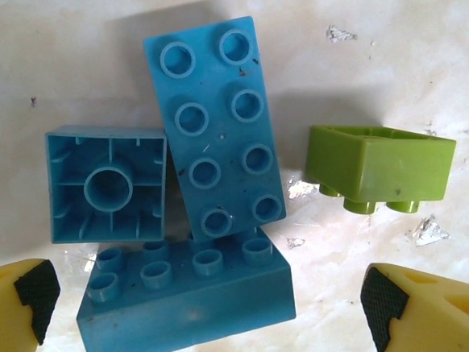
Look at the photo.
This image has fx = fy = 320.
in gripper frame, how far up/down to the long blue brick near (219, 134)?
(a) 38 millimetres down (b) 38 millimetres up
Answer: (b) 38 millimetres up
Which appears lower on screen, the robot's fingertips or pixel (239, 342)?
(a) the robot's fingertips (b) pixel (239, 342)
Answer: (b) pixel (239, 342)
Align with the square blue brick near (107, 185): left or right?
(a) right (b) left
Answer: (b) left
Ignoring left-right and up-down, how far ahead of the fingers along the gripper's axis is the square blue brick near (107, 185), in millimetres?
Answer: 14 millimetres
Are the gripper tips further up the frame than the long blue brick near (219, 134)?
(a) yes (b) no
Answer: (b) no
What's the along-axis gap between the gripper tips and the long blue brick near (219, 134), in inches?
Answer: 0.7 inches
